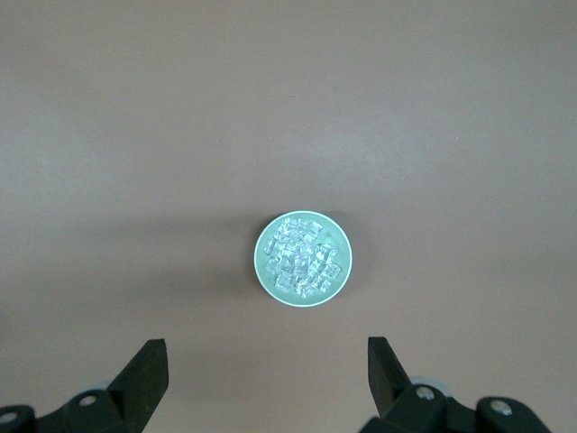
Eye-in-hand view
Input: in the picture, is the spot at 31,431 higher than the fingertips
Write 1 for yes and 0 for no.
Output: 0
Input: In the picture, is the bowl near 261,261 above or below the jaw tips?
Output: above
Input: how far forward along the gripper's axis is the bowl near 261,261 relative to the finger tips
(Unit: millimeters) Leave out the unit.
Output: 337
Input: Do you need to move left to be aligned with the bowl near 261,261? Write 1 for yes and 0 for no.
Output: 1
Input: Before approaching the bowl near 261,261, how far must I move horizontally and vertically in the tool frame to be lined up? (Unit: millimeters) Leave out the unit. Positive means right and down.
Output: [-29, 42]
